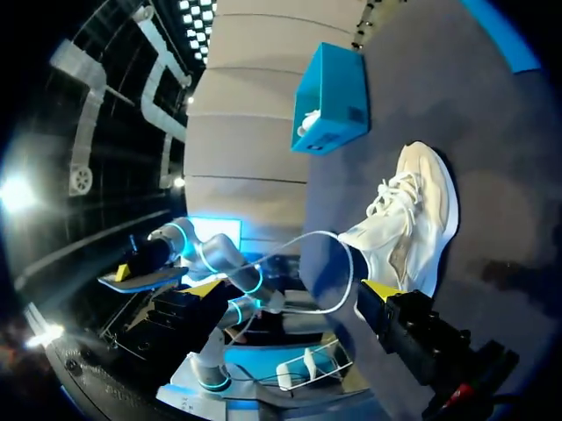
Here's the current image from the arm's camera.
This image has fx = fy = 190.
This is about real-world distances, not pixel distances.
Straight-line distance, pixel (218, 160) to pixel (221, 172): 0.14 m.
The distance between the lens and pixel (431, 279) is 0.21 m.
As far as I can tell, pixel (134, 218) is 4.27 m from the camera.
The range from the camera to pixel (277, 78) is 1.73 m.
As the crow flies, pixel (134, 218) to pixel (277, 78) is 5.74 m.
